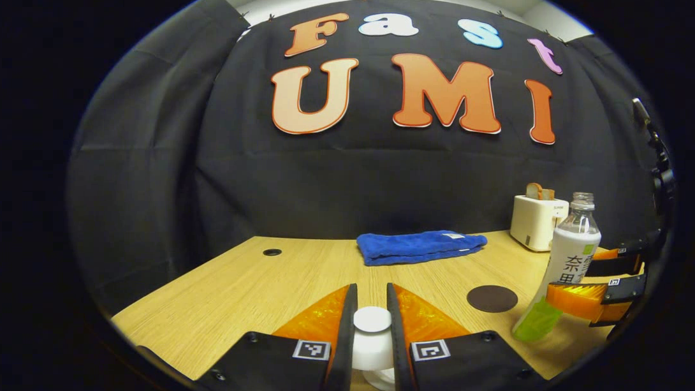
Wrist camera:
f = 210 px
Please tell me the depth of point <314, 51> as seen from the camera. About 581 mm.
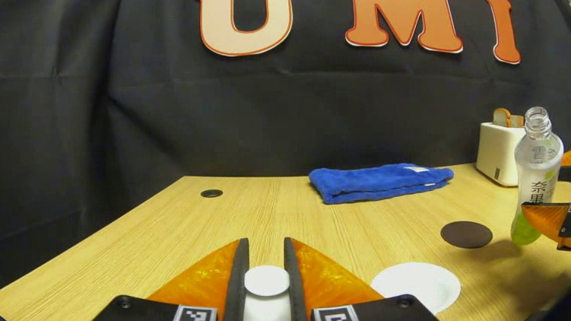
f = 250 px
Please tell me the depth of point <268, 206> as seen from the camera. About 540 mm.
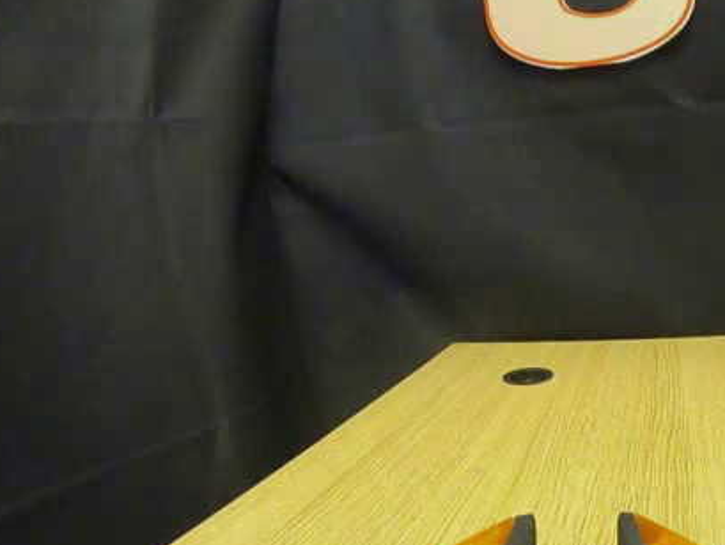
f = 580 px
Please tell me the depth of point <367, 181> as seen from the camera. About 781 mm.
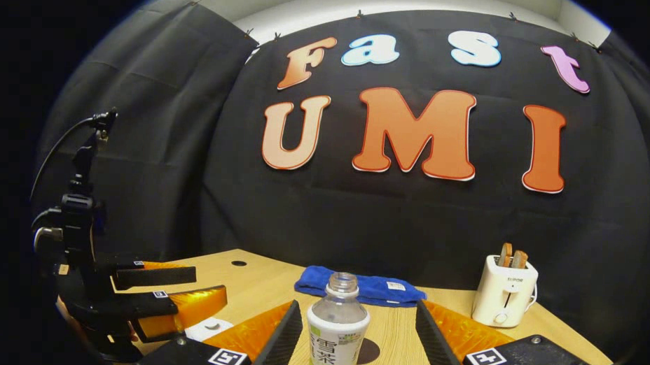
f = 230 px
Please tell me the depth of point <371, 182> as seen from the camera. About 609 mm.
